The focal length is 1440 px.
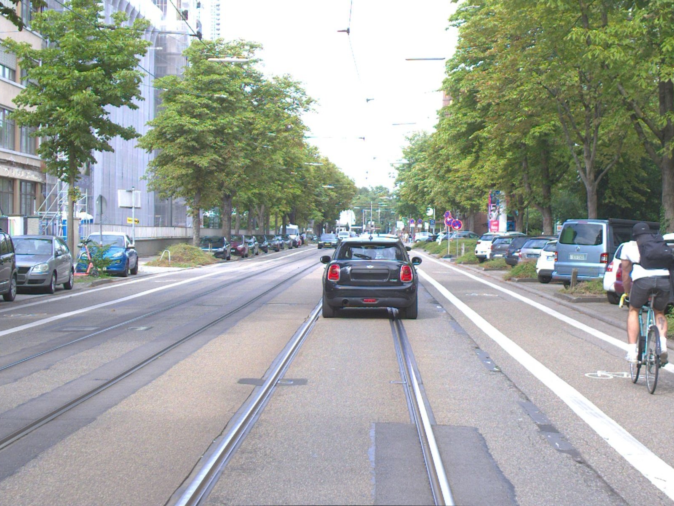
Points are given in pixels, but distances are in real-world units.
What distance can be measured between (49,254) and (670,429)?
26190mm

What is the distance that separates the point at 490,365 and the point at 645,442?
19.0 ft

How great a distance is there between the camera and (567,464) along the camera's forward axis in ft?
32.2

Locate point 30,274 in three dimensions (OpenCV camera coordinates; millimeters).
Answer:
(-7499, 515, 35295)

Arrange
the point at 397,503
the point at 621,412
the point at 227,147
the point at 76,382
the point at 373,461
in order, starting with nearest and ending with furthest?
1. the point at 397,503
2. the point at 373,461
3. the point at 621,412
4. the point at 76,382
5. the point at 227,147

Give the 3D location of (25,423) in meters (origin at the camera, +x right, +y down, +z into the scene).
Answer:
(-2.50, 1.35, 11.58)

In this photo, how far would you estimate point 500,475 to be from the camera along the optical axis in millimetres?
9320

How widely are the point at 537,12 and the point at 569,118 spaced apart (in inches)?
740

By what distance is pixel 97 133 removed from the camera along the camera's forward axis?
4153 centimetres

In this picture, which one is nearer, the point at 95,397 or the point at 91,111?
the point at 95,397

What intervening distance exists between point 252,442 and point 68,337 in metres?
10.5

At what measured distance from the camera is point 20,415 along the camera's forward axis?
11.8 meters

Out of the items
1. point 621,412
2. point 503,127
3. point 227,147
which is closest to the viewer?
point 621,412

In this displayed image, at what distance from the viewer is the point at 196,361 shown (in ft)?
54.7

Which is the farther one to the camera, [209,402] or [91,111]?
[91,111]

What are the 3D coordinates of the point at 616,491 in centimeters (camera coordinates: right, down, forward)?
(175, 148, 905)

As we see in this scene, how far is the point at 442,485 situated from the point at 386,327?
45.2 ft

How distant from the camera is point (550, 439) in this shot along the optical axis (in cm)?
1117

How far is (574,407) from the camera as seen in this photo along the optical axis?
13049mm

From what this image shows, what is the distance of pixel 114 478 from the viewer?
8.79m

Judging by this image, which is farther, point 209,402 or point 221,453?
point 209,402

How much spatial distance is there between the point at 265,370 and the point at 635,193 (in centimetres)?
5413

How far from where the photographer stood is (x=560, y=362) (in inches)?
700
